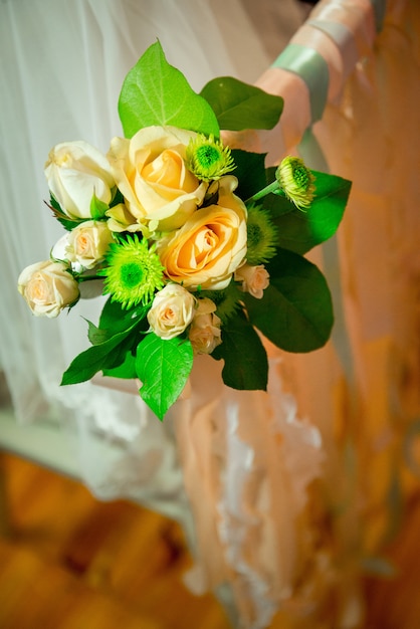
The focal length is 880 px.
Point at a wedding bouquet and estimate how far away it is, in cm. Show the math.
Position in the image: (187, 238)
Endpoints: (157, 42), (163, 416)
Span in the image = √((163 − 157)² + (416 − 42)²) = 374 px
Actual span ≈ 22.7 cm
Distance = focal length × actual span / span in the image = 880 × 22.7 / 374 = 53.4 cm
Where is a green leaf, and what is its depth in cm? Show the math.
Position in the image: (293, 304)
Endpoints: (284, 249), (299, 351)
Span in the image = √((299 − 284)² + (351 − 249)²) = 103 px
Actual span ≈ 7.1 cm
Distance = focal length × actual span / span in the image = 880 × 7.1 / 103 = 60.7 cm
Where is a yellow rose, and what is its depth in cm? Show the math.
Position in the image: (208, 243)
Endpoints: (182, 283), (236, 179)
Span in the image = √((236 − 182)² + (283 − 179)²) = 117 px
Actual span ≈ 6.9 cm
Distance = focal length × actual span / span in the image = 880 × 6.9 / 117 = 51.9 cm
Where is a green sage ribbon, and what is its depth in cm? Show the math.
Position in the image: (307, 73)
Endpoints: (291, 43), (325, 107)
Span in the image = √((325 − 291)² + (107 − 43)²) = 72 px
Actual span ≈ 5.2 cm
Distance = focal length × actual span / span in the image = 880 × 5.2 / 72 = 63.6 cm
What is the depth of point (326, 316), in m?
0.616
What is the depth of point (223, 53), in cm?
68.3
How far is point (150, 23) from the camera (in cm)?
63.8
